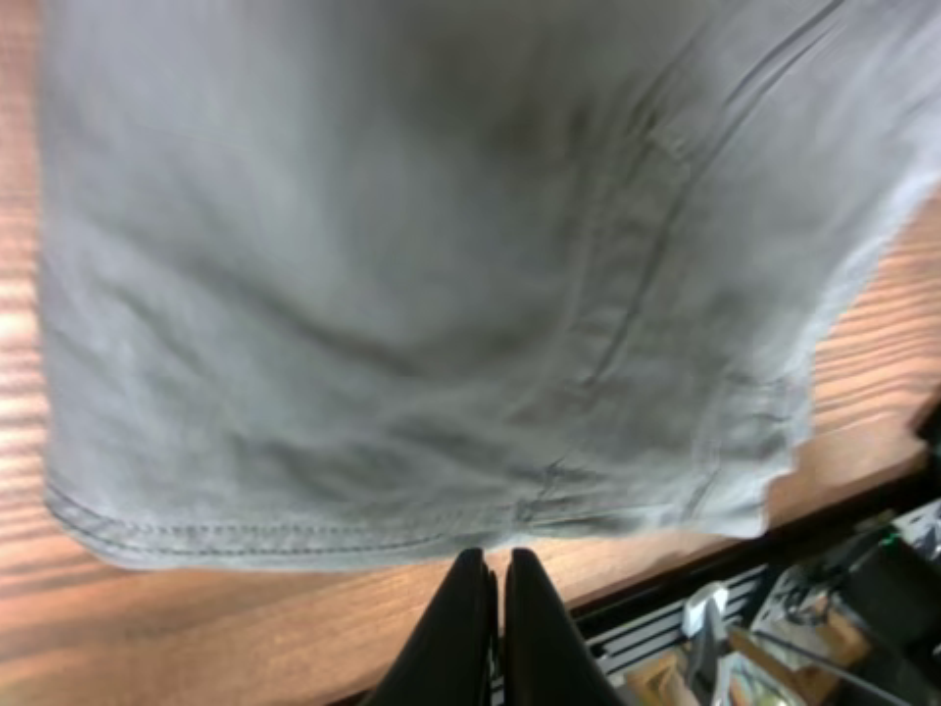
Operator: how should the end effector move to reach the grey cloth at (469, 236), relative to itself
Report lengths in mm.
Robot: left by 8 mm; up by 29 mm; forward by 85 mm
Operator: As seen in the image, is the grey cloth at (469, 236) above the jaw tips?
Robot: yes
